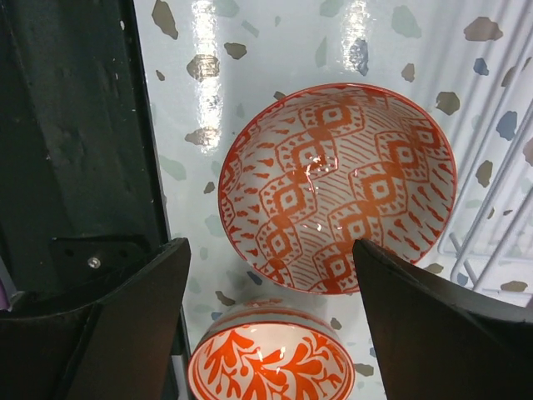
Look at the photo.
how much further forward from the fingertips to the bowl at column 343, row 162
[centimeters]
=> around 6.8 centimetres
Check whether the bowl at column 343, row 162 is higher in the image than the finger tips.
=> yes
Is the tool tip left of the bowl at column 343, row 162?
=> yes
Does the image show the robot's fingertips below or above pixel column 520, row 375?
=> above
